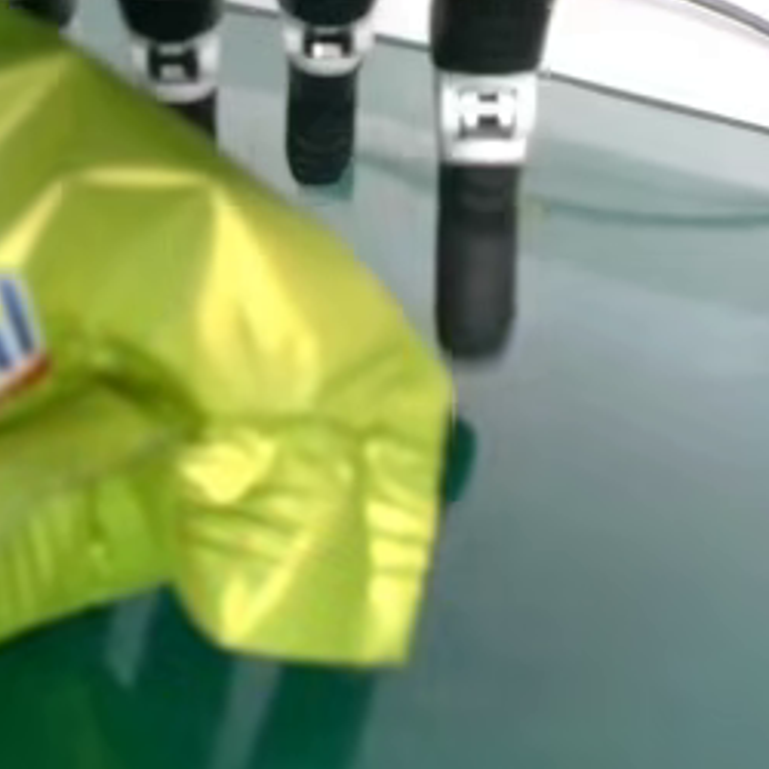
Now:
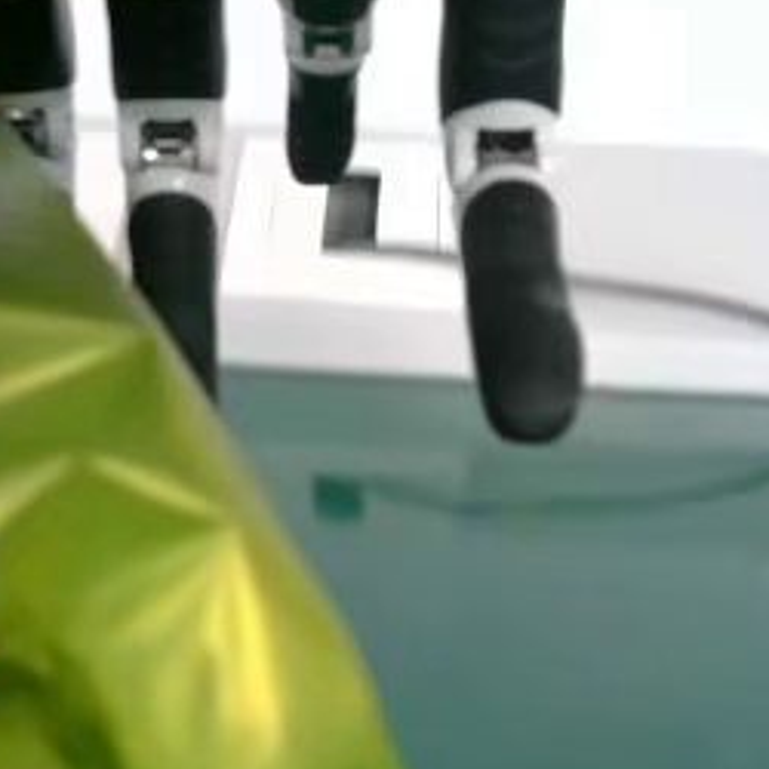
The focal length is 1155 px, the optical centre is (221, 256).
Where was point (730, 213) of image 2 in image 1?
out of view
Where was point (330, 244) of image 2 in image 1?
out of view
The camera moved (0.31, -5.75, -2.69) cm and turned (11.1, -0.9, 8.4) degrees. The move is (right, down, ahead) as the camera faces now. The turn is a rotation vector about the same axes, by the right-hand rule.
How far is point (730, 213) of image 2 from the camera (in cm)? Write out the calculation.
Same point in image 1: out of view, so can't triangulate
Depth ≈ 52.5 cm
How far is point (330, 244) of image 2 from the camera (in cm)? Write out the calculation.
Same point in image 1: out of view, so can't triangulate
Depth ≈ 52.8 cm
